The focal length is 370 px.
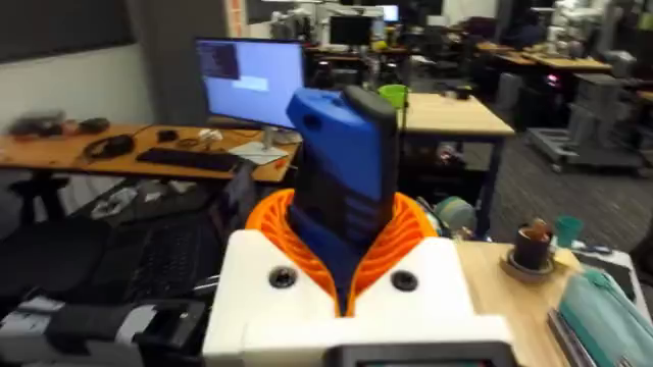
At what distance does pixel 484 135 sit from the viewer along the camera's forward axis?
240.9cm

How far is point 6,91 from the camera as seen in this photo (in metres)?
2.102

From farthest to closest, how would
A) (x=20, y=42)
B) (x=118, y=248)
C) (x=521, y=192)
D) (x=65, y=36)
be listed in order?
(x=521, y=192), (x=65, y=36), (x=20, y=42), (x=118, y=248)

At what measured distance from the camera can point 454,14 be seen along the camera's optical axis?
6.753m

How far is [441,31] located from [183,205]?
5849 millimetres

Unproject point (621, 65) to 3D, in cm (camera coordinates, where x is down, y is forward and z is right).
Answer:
(-131.5, 435.0, 340.4)

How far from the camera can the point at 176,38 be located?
3190 millimetres

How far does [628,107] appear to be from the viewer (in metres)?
4.103

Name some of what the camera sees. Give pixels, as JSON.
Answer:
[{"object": "blue screwdriver", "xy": [342, 162]}]

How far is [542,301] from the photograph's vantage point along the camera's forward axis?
0.802 meters

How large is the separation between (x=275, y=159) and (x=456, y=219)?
90.4 cm

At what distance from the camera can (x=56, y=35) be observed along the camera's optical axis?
242.6cm

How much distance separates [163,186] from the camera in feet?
10.597

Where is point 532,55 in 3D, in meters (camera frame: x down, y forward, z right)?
(-1.880, 5.704, 3.086)

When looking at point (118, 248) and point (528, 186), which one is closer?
point (118, 248)

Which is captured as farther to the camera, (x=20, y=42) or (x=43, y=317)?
(x=20, y=42)

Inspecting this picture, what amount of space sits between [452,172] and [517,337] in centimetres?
192.4

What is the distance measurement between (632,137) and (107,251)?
5045 millimetres
